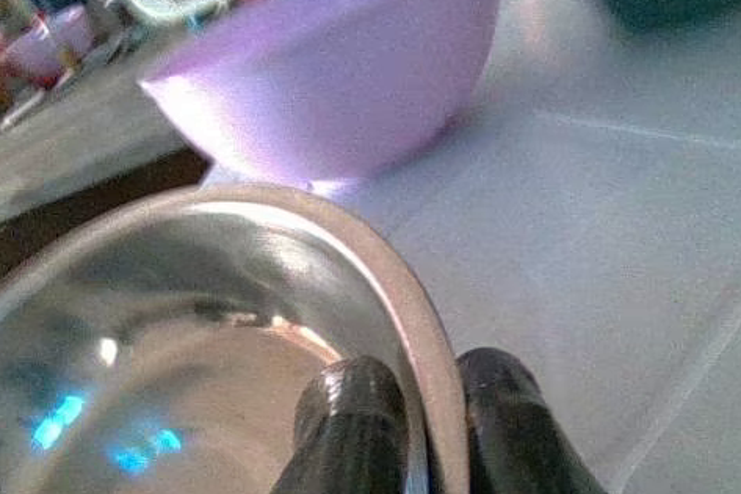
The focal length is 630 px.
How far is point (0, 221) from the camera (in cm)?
58.4
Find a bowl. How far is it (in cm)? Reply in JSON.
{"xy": [332, 77], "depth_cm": 18.3}
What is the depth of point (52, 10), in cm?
102.7
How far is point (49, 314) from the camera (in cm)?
15.6
